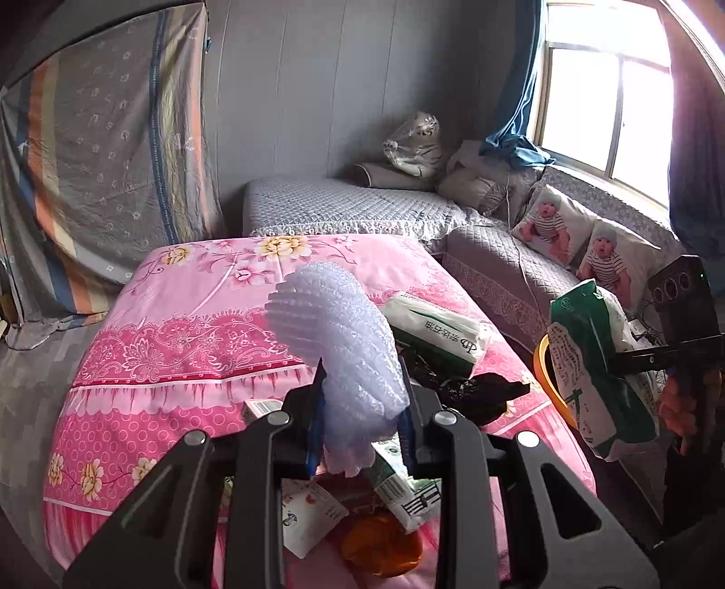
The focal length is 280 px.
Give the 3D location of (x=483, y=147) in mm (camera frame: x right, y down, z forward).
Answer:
(855, -1036, 1636)

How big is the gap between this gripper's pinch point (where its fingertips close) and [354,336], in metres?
0.035

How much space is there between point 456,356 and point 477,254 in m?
0.985

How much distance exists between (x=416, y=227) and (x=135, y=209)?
1438mm

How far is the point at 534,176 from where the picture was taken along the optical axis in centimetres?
145.6

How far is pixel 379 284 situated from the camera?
528 mm

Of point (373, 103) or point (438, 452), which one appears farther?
point (373, 103)

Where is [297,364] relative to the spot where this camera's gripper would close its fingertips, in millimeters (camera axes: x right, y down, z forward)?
(-86, 57, 221)

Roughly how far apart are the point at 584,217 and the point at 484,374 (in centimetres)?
136.3

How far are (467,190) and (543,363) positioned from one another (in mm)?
1543

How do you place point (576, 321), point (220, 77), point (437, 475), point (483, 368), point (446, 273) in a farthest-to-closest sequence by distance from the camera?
point (220, 77) → point (446, 273) → point (483, 368) → point (576, 321) → point (437, 475)

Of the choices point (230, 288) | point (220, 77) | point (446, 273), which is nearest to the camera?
point (230, 288)

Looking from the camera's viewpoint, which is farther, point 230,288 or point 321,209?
point 321,209

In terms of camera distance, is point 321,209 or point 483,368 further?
point 321,209

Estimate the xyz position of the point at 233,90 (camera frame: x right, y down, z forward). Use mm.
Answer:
(-834, -1313, 1296)

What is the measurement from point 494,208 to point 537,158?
54.5 centimetres

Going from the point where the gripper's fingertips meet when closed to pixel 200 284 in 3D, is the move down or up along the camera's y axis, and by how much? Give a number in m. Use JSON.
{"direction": "up", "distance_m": 0.054}

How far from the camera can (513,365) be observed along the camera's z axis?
1.225ft

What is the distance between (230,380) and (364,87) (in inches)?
82.75

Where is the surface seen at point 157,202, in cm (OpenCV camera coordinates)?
(-102.7, -46.0, 106.7)

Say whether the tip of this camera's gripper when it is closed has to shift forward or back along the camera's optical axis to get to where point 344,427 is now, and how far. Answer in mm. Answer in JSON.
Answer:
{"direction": "back", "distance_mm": 48}

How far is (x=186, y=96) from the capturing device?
0.854 m

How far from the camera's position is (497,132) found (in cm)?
153.3

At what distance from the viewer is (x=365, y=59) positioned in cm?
149.6

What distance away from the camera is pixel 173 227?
1.173 meters

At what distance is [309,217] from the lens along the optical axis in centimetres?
112.7

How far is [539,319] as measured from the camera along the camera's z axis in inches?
35.65
